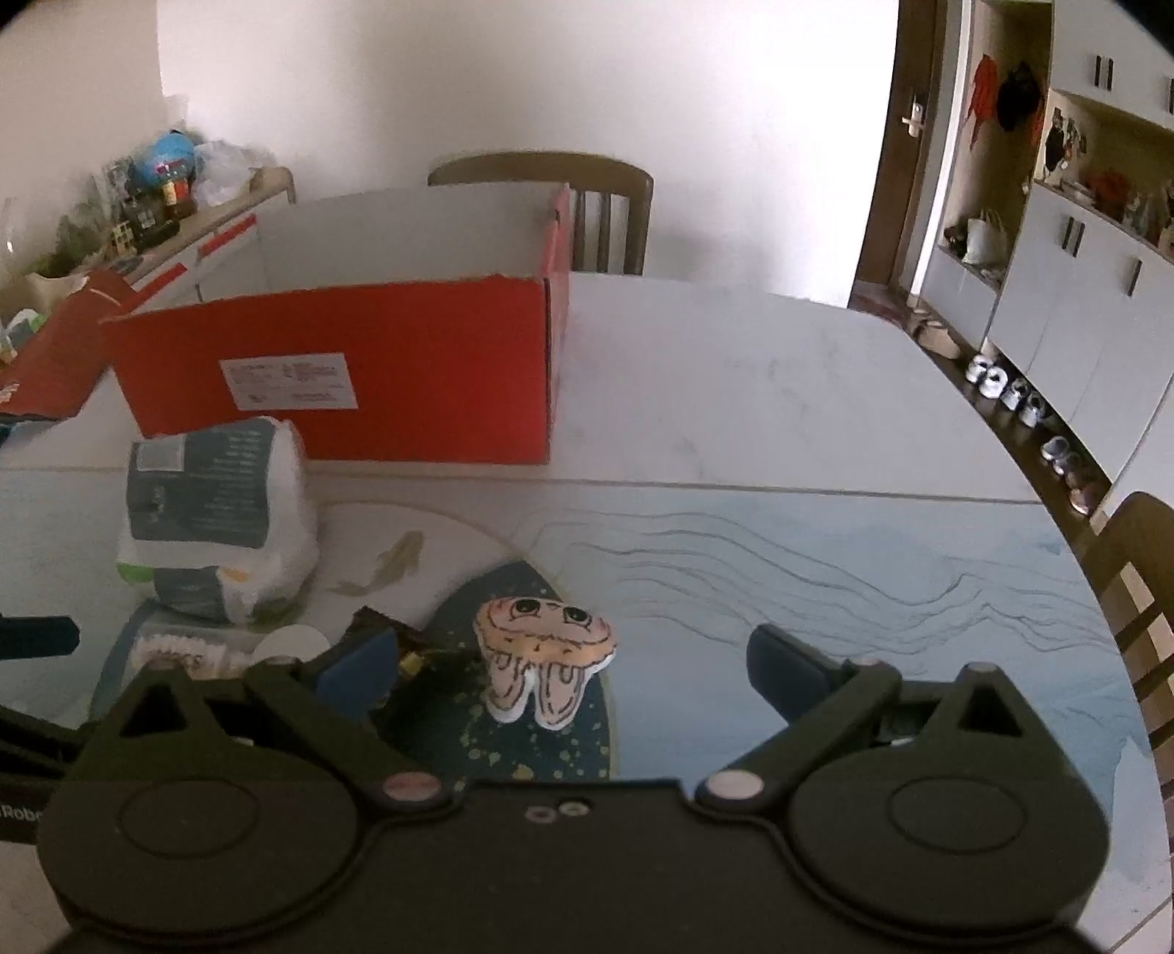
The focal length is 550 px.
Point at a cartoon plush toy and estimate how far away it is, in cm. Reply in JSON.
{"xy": [544, 647], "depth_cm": 18.5}
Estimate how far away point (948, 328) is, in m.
2.14
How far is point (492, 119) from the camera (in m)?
0.90
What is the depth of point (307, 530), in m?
0.22
